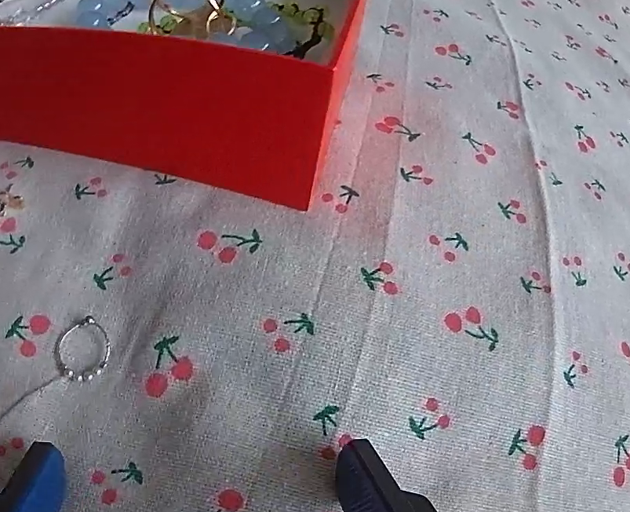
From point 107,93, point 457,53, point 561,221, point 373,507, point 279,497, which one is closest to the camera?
point 373,507

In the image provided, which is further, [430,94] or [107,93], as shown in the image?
[430,94]

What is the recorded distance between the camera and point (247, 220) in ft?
0.502

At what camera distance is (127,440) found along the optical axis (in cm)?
11.1

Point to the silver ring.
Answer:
[82, 351]

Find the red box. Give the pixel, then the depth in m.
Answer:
(120, 102), 0.135 m

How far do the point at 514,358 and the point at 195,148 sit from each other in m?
0.120

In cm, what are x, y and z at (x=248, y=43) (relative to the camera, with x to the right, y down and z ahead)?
(-1.7, -6.5, 13.7)

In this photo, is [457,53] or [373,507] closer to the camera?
[373,507]

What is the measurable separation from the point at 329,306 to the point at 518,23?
0.819 feet

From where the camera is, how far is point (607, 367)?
0.150 m

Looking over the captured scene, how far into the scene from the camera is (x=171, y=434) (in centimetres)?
11.4

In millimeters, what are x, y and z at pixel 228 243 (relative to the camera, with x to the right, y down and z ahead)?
(-26, -4, 147)

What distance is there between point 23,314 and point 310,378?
0.088 metres

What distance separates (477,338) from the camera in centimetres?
14.4

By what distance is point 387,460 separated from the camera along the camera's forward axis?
0.399 feet

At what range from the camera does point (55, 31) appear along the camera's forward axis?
0.115 metres

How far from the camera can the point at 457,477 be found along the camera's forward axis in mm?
122

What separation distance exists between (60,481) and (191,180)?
105 mm
